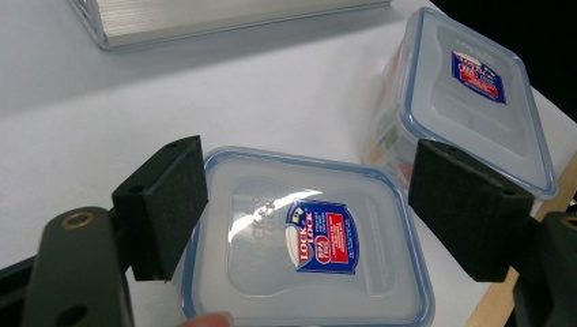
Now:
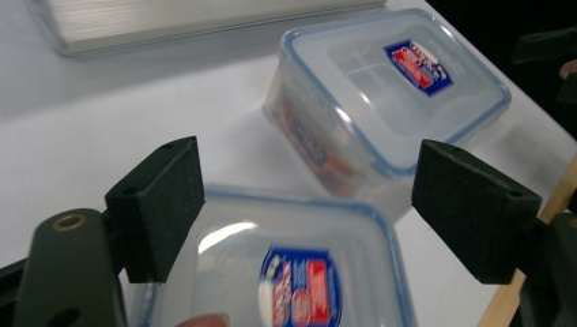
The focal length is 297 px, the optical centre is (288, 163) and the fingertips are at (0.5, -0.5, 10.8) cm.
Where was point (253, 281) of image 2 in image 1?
[280, 225]
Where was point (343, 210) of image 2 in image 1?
[357, 173]
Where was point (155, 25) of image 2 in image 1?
[183, 22]
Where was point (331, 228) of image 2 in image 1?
[346, 187]
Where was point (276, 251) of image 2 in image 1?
[299, 203]
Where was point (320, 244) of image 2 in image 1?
[337, 200]
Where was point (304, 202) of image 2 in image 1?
[321, 164]
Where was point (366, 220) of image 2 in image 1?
[378, 183]
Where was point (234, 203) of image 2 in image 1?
[259, 162]
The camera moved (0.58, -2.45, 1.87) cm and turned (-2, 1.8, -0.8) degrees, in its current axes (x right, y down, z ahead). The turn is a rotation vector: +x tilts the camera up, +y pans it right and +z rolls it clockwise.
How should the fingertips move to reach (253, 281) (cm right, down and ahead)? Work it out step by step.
In image 1: (280, 225)
Lens distortion: small
Corrected for the turn = (280, 225) rotated by (2, -1.8, 0.8) degrees = (270, 214)
Shift in y = 214 - 281 = -67 px
Pixels from centre = 214 - 163 = 51 px
Depth = (focal length * move down - pixels from centre * move ahead) / shift = (297 * (-2.45) - 51 * 1.87) / (-67) = (-727.65 - 95.37) / (-67) = -823.02 / (-67) = 12.3 cm
Right of the camera = (x - centre x) * depth / focal length = (253 - 288) * 12.3 / 297 = -1.4 cm
Down from the camera = (y - centre y) * depth / focal length = (281 - 163) * 12.3 / 297 = 4.9 cm
From the fingertips = (right, down, depth) - fingertips = (-1.4, 4.9, 12.3) - (0.5, -0.5, 10.8) = (-1.9, 5.4, 1.5) cm
Would closing now pinch that exact spot? no
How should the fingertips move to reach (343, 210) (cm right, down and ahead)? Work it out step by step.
In image 1: (357, 173)
Lens distortion: small
Corrected for the turn = (357, 173) rotated by (2, -1.8, 0.8) degrees = (347, 163)
Shift in y = 163 - 210 = -47 px
Pixels from centre = 163 - 163 = 0 px
Depth = (focal length * move down - pixels from centre * move ahead) / shift = (297 * (-2.45) - 0 * 1.87) / (-47) = (-727.65 - 0) / (-47) = -727.65 / (-47) = 15.5 cm
Right of the camera = (x - centre x) * depth / focal length = (343 - 288) * 15.5 / 297 = 2.9 cm
Down from the camera = (y - centre y) * depth / focal length = (210 - 163) * 15.5 / 297 = 2.5 cm
From the fingertips = (right, down, depth) - fingertips = (2.9, 2.5, 15.5) - (0.5, -0.5, 10.8) = (2.4, 3.0, 4.7) cm
Would closing now pinch that exact spot? no
